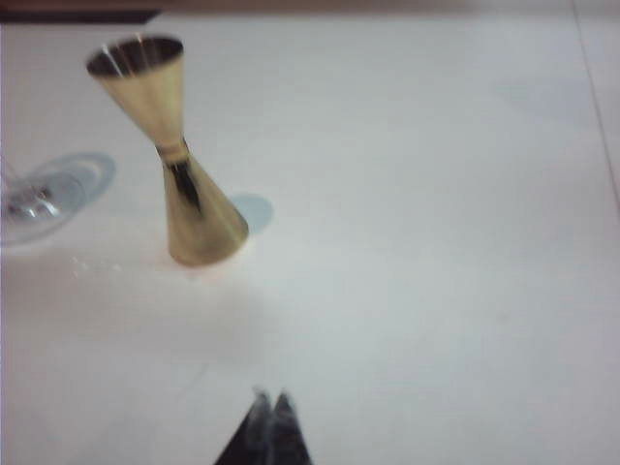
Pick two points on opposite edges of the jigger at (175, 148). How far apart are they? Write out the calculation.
True span ≈ 12.9 cm
Opposite edges: (126, 39), (224, 257)
Span in pixels = √((224 - 126)² + (257 - 39)²) = 239 px
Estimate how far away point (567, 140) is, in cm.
32.5
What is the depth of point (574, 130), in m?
0.334
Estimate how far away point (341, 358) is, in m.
0.218
